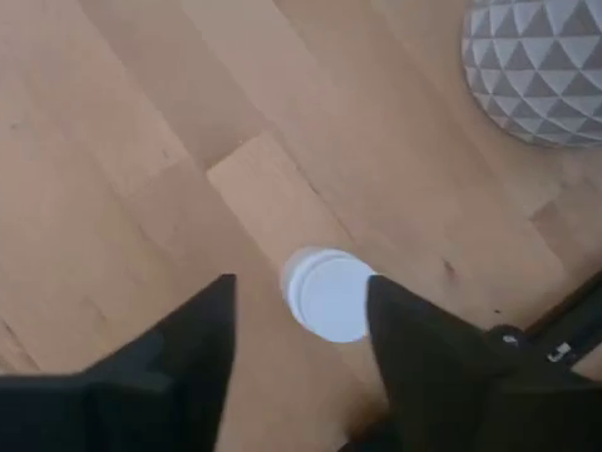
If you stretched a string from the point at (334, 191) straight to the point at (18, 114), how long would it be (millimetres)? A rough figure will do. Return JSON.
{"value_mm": 193}
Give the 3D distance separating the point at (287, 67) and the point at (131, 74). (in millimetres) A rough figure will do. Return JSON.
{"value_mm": 94}
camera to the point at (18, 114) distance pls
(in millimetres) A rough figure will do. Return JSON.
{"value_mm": 226}
